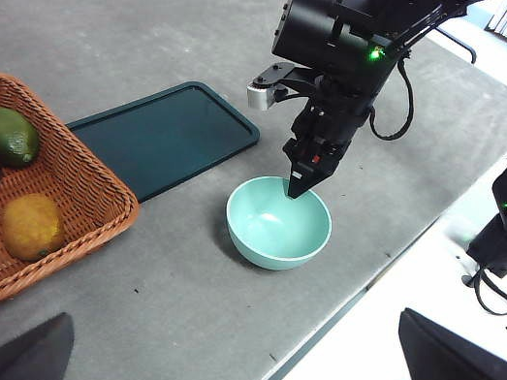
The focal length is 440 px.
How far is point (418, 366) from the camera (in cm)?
11.1
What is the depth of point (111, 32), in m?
0.772
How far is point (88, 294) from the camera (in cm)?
45.4
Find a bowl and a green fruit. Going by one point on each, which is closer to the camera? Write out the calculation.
Bowl: at (279, 231), depth ≈ 54.1 cm
Green fruit: at (3, 128), depth ≈ 49.2 cm
Compare the depths: 49.2 < 54.1
Closer to the camera: green fruit
